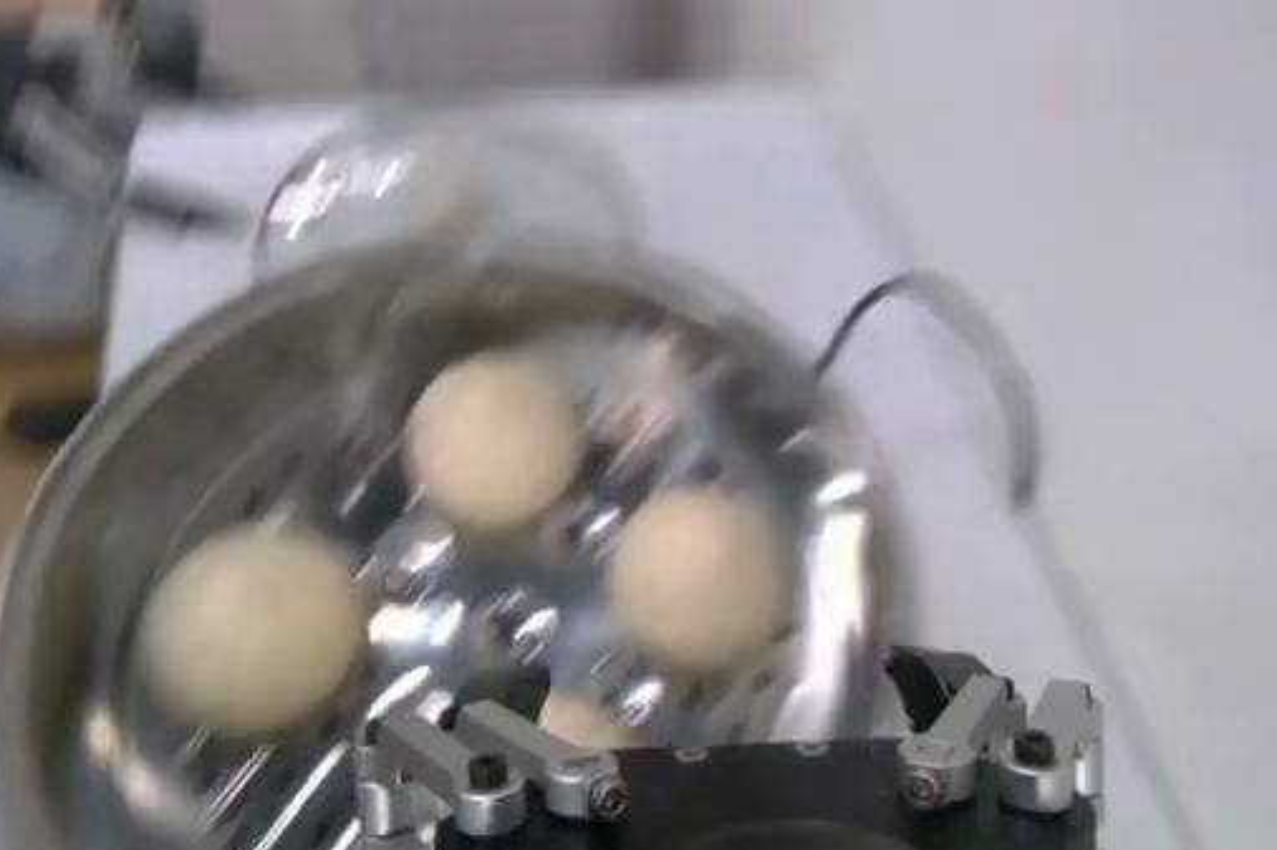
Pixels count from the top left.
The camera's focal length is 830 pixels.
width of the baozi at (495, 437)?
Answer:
8 centimetres
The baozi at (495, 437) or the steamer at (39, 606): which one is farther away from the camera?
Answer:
the baozi
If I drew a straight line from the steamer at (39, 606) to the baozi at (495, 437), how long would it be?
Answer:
16 centimetres
